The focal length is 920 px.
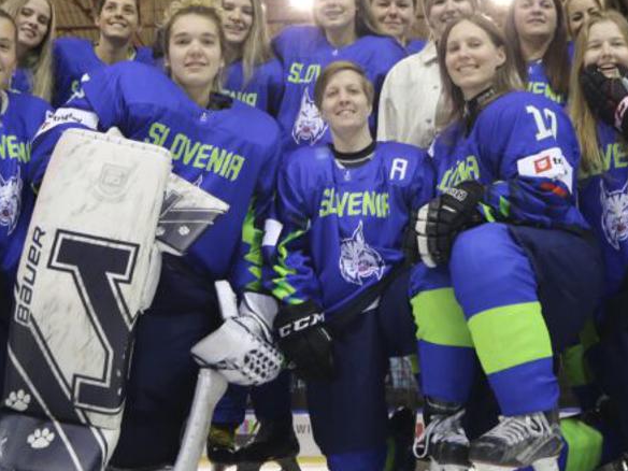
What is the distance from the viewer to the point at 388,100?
10.6ft

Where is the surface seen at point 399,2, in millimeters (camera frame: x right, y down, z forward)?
(347, -943, 3678)

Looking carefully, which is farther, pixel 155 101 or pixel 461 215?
pixel 155 101

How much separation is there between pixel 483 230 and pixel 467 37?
2.22 ft

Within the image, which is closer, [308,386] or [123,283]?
[123,283]

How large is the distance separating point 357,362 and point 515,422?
0.71 metres

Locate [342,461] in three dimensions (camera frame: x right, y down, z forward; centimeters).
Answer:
(9, 65, 268)

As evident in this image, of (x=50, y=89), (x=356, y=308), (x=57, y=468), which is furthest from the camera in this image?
(x=50, y=89)

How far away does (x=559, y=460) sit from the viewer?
7.70 feet

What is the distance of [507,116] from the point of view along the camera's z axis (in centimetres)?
238

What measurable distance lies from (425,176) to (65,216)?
1.02 meters

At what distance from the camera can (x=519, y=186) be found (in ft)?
7.44

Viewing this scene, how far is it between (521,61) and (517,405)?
3.86ft

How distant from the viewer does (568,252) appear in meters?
2.26

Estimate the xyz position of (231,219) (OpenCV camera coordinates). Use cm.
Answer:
(-24, -5, 273)

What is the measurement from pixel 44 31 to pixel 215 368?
62.0 inches

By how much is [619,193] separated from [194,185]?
3.89 ft

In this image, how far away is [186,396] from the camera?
2.67 meters

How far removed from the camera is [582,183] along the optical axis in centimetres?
259

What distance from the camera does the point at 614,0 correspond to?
3.06m

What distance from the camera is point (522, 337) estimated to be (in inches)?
81.4

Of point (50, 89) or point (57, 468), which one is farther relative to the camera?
point (50, 89)

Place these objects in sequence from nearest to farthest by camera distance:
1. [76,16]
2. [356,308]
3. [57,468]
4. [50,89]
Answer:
[57,468]
[356,308]
[50,89]
[76,16]
